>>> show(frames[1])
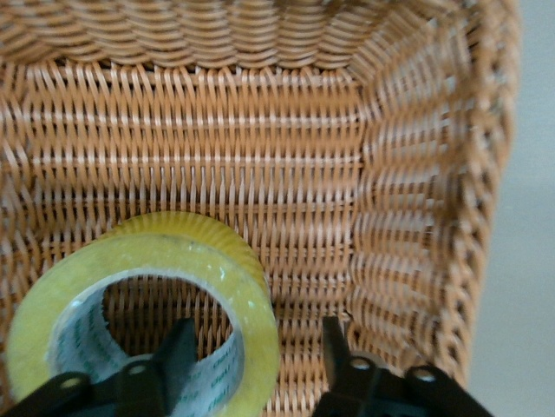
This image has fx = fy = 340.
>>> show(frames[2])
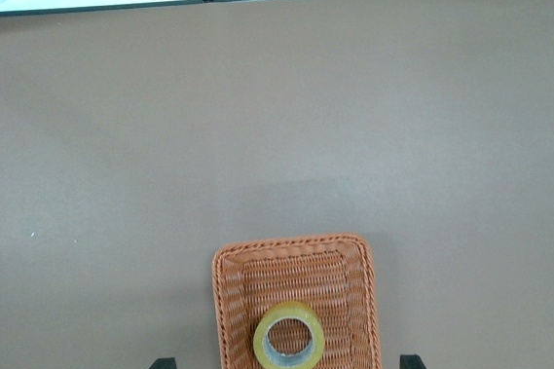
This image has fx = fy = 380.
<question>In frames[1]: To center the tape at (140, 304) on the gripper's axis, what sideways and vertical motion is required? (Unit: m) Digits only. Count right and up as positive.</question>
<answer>-0.069, 0.002</answer>
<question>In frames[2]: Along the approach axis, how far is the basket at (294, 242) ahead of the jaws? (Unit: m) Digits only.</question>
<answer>0.421</answer>
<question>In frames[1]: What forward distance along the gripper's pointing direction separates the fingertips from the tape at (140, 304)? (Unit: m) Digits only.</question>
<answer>0.030</answer>
